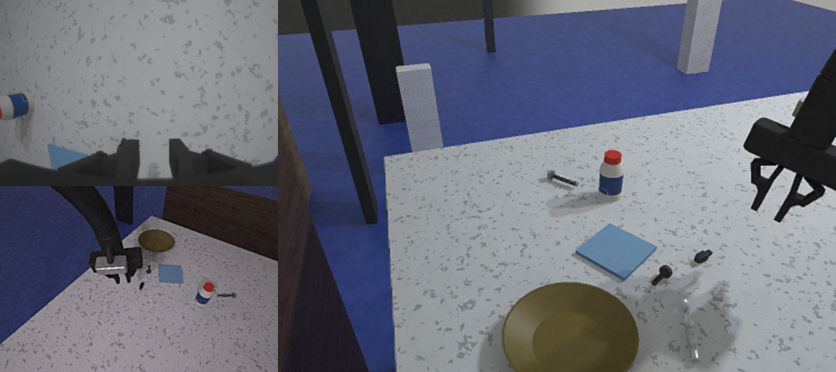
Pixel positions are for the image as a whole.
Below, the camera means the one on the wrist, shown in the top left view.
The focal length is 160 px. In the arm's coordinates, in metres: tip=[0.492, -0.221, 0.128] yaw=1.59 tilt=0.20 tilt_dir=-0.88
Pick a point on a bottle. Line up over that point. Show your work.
Bottle: at (16, 105)
Spot straight below the gripper: (164, 119)
Offset right in the image ≈ -0.243 m
Offset up in the image ≈ 0.020 m
Image right, in the arm's axes = (cos(yaw), sin(yaw)) = (cos(1.59), sin(1.59)) = (-0.019, 1.000)
Image up, in the arm's axes = (-sin(yaw), cos(yaw)) = (-1.000, -0.019)
Move = offset right * image right + offset up * image up = -0.243 * (-0.019, 1.000) + 0.020 * (-1.000, -0.019) = (-0.015, -0.243) m
Target = tip + move = (0.492, -0.221) + (-0.015, -0.243) = (0.477, -0.464) m
Distance to move = sqrt((-0.015)^2 + (-0.243)^2) = 0.243 m
Already lined up (within 0.02 m)? 0.243 >= 0.02, so no
